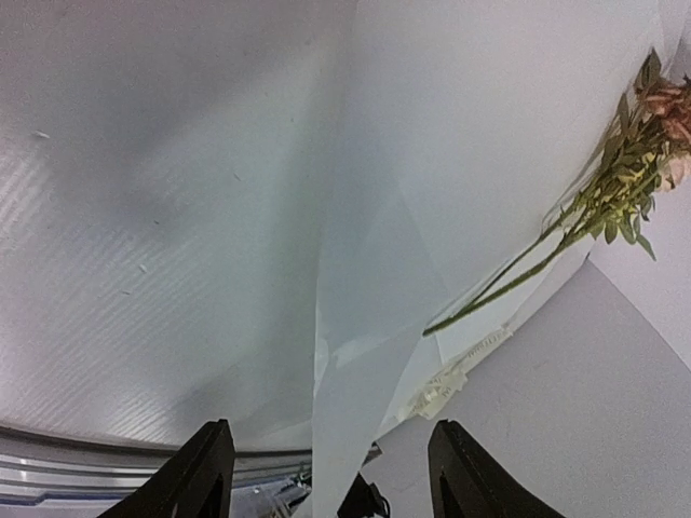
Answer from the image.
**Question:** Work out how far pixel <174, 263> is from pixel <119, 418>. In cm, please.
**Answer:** roughly 12.4 centimetres

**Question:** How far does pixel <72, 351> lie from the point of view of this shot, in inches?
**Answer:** roughly 4.9 inches

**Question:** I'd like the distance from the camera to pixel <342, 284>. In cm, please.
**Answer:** roughly 20.2 centimetres

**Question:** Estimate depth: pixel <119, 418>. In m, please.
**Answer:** roughly 0.175 metres

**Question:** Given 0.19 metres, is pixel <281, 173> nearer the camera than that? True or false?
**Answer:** true

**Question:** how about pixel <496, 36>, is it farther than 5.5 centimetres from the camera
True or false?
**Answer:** true

